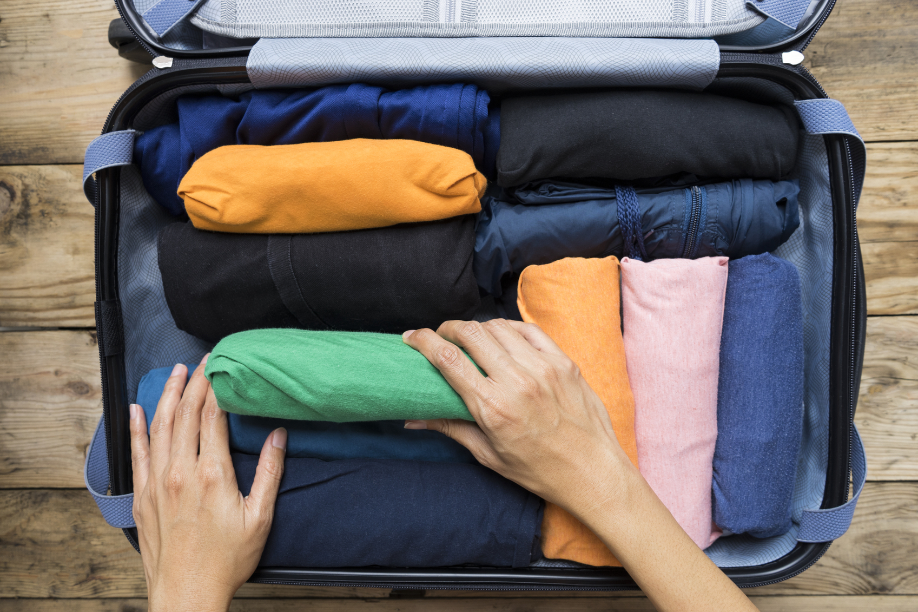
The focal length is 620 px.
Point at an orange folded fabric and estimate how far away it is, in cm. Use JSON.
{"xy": [330, 185], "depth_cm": 41.8}
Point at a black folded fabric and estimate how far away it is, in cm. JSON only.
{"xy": [321, 278], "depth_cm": 43.6}
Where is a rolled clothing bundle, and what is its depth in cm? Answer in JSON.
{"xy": [316, 124], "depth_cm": 44.6}
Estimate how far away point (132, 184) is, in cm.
48.0
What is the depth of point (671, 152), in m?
0.431
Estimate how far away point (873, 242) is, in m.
0.558
